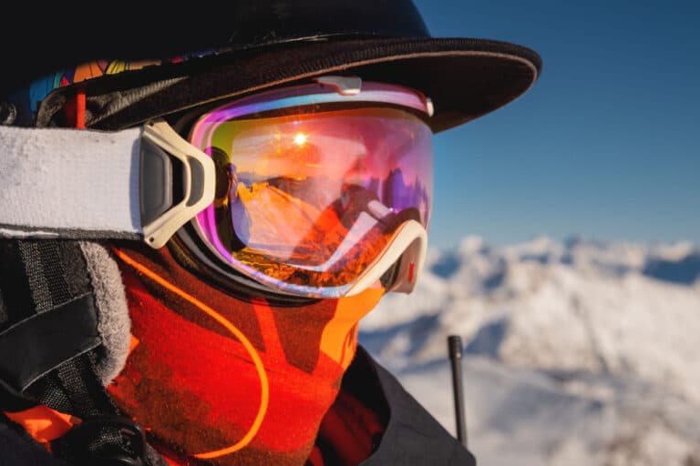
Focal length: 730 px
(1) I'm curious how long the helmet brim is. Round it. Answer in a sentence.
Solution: Based on the photo, the length of the helmet brim is estimated at 23 centimetres.
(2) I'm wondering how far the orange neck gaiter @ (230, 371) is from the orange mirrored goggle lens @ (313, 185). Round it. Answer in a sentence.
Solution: The vector from the orange mirrored goggle lens @ (313, 185) to the orange neck gaiter @ (230, 371) has a length of 10 centimetres.
